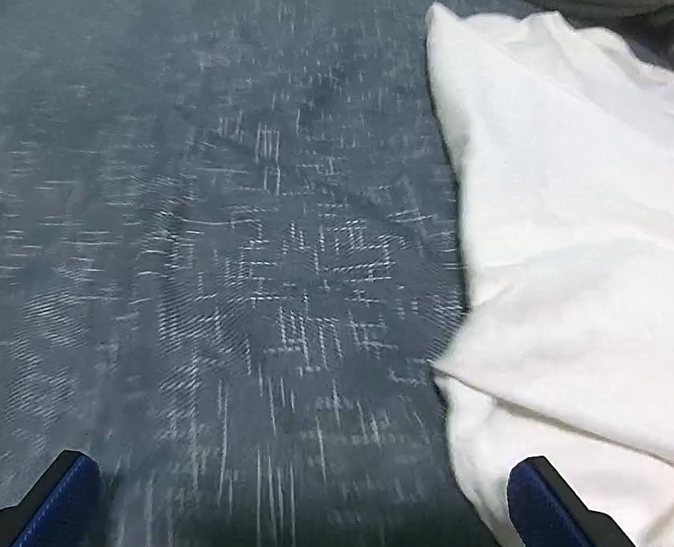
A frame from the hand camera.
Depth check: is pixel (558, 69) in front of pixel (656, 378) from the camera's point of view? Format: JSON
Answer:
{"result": false}
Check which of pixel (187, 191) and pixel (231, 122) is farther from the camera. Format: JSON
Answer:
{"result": "pixel (231, 122)"}
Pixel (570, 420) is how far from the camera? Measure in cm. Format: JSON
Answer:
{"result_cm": 12.9}
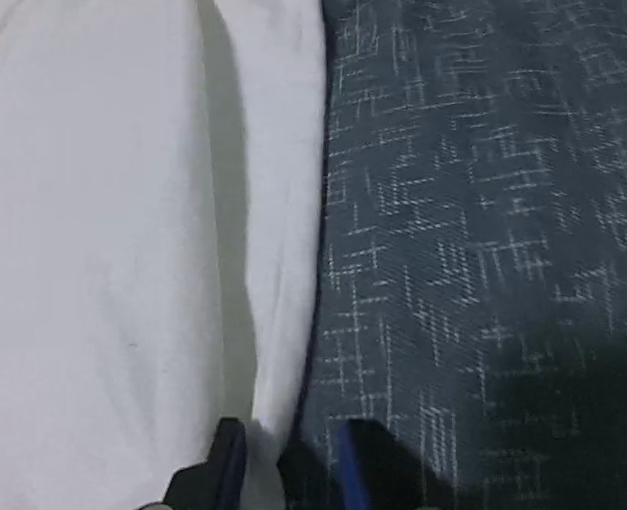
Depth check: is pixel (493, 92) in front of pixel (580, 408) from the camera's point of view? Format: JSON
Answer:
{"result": false}
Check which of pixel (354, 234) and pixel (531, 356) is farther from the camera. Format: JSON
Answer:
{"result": "pixel (354, 234)"}
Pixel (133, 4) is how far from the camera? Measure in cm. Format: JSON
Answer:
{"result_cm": 21.3}
